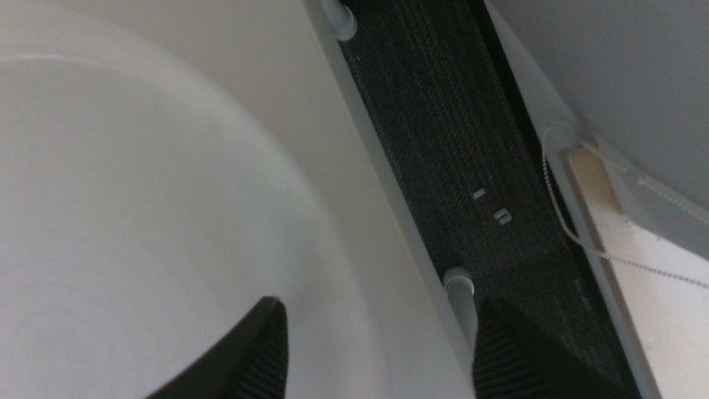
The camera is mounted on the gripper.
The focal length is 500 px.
Can you tell how far the white bowl @ (134, 223) is from the camera? A rough figure will do. Answer 'unknown' if you can't see it.
Somewhere near 142 mm.

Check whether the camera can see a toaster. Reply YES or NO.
NO

